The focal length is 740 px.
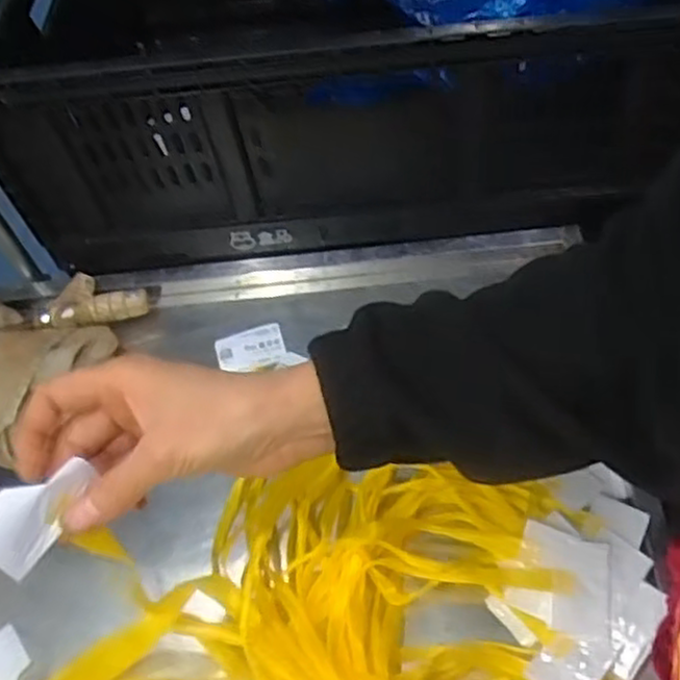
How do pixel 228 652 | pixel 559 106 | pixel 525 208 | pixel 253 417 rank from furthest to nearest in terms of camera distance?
pixel 525 208 → pixel 559 106 → pixel 228 652 → pixel 253 417

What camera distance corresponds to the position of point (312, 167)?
2.113 feet

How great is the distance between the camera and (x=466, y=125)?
23.75 inches

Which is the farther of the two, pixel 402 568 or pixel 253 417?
pixel 402 568

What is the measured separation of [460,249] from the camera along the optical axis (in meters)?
0.702

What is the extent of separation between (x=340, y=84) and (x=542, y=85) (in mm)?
159

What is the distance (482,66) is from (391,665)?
43.8 centimetres

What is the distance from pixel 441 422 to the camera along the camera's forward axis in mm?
382

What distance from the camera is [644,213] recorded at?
0.358m

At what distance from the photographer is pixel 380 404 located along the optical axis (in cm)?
38.3

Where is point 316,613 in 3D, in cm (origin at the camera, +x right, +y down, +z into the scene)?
(-1.6, 19.3, 55.0)

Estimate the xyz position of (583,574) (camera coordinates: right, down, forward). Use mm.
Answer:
(173, 165, 532)

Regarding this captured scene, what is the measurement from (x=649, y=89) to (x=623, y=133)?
0.163 ft

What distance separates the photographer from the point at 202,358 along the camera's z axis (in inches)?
29.60

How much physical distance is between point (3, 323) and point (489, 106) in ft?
1.579

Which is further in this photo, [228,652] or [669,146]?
[669,146]

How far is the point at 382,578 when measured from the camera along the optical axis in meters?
0.549

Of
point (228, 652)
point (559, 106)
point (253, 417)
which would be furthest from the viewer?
point (559, 106)

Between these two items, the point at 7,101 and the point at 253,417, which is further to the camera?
the point at 7,101

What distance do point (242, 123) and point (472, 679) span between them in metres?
0.448

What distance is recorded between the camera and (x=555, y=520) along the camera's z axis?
1.822 feet

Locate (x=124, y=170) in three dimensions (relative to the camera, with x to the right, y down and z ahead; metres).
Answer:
(-0.181, -0.145, 0.635)

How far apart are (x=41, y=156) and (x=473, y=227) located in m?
0.382
